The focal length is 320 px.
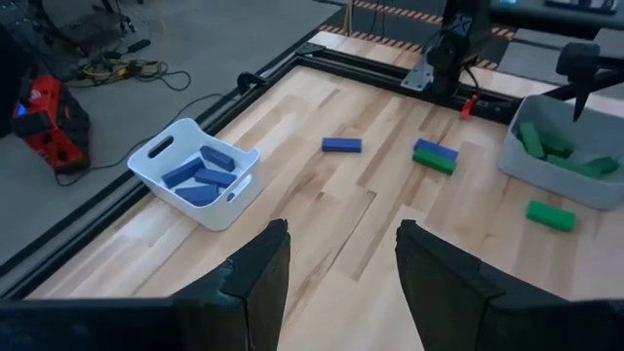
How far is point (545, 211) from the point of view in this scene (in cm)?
48.0

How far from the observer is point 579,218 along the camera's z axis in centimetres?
48.2

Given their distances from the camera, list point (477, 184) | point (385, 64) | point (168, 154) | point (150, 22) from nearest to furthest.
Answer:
point (477, 184), point (168, 154), point (385, 64), point (150, 22)

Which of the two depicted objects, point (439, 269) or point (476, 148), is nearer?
point (439, 269)

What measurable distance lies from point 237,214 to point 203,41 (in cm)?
275.8

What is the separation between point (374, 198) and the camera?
534 millimetres

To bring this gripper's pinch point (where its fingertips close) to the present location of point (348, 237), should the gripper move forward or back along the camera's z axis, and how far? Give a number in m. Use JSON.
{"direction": "forward", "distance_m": 0.381}

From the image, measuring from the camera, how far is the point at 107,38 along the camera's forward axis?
2.833 metres

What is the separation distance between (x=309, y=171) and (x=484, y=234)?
0.304 meters

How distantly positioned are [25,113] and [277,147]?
162.9cm

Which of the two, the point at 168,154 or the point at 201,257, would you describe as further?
the point at 168,154

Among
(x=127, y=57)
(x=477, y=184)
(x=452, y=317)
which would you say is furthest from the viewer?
(x=127, y=57)

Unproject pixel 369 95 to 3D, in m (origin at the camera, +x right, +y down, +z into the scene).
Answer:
(0.123, -0.190, 0.718)

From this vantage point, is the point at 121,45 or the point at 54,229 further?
the point at 121,45

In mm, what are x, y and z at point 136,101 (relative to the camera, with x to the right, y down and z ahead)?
(-1293, -555, 2267)

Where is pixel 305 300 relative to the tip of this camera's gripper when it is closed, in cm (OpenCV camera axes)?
(-2.3, 14.8, 32.3)

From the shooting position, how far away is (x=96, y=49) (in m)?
2.767

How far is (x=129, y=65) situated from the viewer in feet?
8.289

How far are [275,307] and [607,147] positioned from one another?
0.680m

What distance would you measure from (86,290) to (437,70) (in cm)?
72.4

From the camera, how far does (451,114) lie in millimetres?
656

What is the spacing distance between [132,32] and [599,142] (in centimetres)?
358.8

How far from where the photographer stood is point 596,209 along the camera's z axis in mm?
490

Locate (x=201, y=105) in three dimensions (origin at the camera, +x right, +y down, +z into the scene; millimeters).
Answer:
(-787, -505, 2184)

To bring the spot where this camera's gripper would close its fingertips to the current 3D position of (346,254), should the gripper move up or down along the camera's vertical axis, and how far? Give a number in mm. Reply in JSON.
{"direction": "down", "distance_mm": 95}

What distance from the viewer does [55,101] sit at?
5.581 ft

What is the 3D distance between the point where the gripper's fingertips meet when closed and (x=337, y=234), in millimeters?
391
